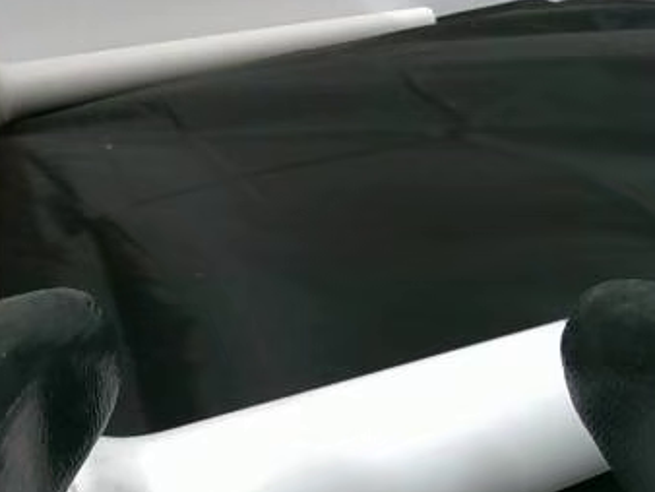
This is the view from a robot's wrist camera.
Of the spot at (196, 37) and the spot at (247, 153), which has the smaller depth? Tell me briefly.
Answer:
The nearer one is the spot at (247, 153).
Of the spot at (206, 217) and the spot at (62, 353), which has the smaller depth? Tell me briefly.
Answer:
The nearer one is the spot at (62, 353).
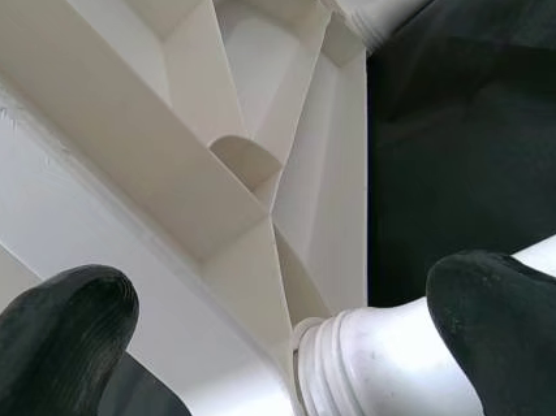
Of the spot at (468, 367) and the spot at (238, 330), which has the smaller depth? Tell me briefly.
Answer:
The nearer one is the spot at (468, 367).
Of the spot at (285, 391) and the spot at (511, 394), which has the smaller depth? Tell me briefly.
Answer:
The nearer one is the spot at (511, 394).
